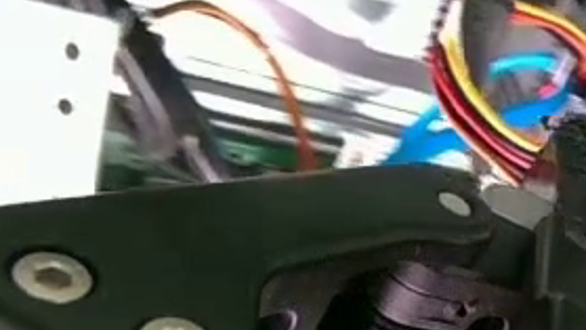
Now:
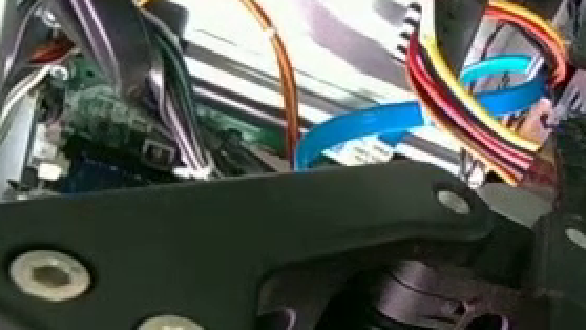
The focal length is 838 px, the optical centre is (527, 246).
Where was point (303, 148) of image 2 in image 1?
hidden
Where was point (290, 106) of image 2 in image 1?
[297, 121]
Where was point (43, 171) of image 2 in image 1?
hidden
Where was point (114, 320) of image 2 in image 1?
on the gripper
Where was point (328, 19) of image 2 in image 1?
[317, 29]
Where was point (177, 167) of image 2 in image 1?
hidden
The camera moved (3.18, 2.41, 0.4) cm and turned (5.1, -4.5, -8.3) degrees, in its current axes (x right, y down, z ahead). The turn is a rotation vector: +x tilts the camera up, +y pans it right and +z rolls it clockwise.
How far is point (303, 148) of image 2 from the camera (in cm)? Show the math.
In image 1: hidden, so can't triangulate
Depth ≈ 19.9 cm
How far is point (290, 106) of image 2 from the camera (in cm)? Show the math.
In image 1: (297, 121)
Lens distortion: small
Without the rotation = (297, 121) rotated by (-5.1, 4.5, 8.3) degrees = (383, 172)
Shift in x = 383 - 290 = 93 px
Pixels from centre = 383 - 527 = -144 px
Depth = (focal length · move right - pixels from centre · move ahead) / shift = (838 · 3.18 - (-144) · 0.4) / 93 = (2664.84 - (-57.6)) / 93 = 2722.44 / 93 = 29.3 cm
